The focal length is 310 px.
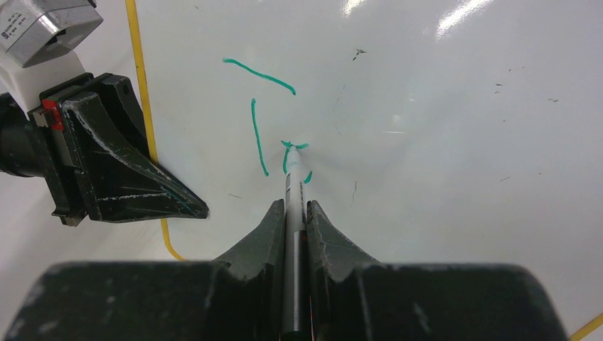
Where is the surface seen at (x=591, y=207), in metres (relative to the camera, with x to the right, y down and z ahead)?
(0.181, 0.023, 0.190)

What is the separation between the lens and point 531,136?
0.172 meters

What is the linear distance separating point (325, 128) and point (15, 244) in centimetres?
37.7

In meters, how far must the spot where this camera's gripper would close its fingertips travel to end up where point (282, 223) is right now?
0.038

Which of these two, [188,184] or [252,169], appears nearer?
[252,169]

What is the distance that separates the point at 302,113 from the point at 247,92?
3.7cm

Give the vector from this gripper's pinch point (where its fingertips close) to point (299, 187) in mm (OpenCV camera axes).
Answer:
(1, -9, 9)

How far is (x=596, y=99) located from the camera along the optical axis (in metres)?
0.155

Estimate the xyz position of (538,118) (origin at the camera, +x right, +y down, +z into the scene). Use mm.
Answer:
(130, -29, 166)

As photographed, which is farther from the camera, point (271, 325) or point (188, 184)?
point (188, 184)

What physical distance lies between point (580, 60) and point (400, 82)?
0.272 ft

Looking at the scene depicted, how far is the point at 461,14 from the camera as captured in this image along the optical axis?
0.482 ft

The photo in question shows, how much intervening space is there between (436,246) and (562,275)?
0.092m

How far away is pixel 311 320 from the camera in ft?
0.282

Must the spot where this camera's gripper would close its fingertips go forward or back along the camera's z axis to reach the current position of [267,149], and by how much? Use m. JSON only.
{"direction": "forward", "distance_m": 0.067}

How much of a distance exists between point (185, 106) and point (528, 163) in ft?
0.720

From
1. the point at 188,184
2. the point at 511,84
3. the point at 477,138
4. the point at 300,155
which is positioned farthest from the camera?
the point at 188,184

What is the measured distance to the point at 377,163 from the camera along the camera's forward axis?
0.204 meters

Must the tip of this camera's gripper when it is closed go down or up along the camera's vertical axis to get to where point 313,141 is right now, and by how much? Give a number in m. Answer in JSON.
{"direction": "up", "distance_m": 0.037}

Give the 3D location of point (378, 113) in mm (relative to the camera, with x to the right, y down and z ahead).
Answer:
(47, -35, 184)

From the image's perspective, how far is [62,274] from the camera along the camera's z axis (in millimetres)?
33

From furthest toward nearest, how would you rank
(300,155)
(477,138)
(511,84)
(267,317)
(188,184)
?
(188,184) → (300,155) → (477,138) → (511,84) → (267,317)

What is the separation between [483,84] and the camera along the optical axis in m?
0.162

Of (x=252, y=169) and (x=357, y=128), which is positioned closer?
(x=357, y=128)

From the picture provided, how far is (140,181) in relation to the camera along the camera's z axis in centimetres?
23.1

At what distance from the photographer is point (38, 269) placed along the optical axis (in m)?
0.330

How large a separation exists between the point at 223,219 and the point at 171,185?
5.4cm
